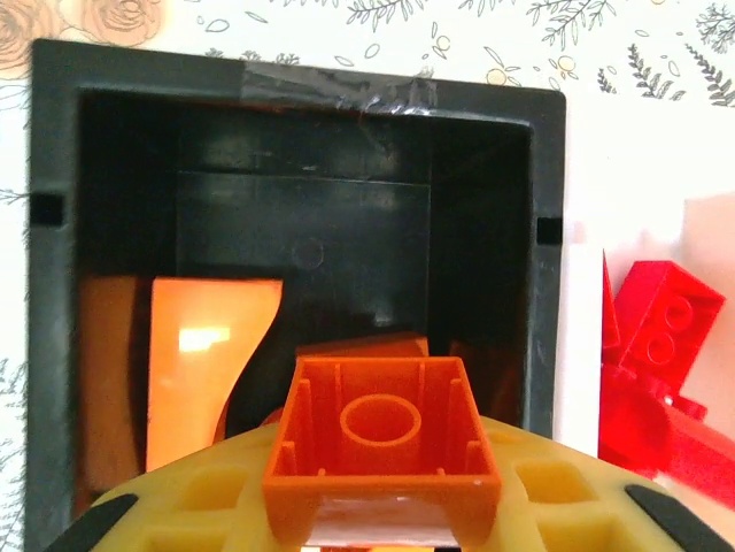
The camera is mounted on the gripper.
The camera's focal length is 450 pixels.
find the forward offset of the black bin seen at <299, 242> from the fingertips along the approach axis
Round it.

0.09 m

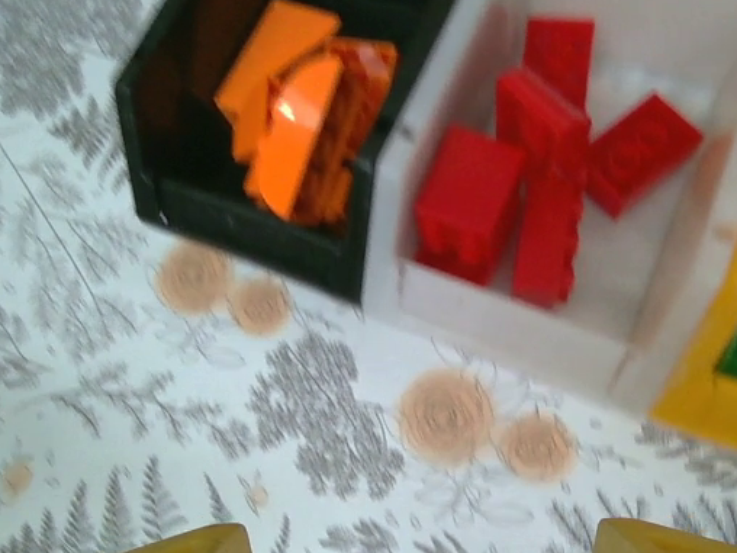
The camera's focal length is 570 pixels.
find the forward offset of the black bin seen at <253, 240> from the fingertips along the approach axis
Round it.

0.17 m

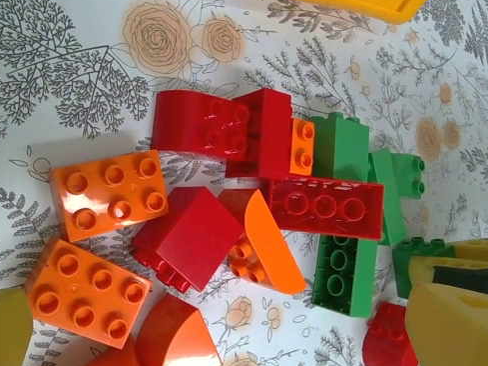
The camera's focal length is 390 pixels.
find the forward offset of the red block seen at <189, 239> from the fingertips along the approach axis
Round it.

0.07 m

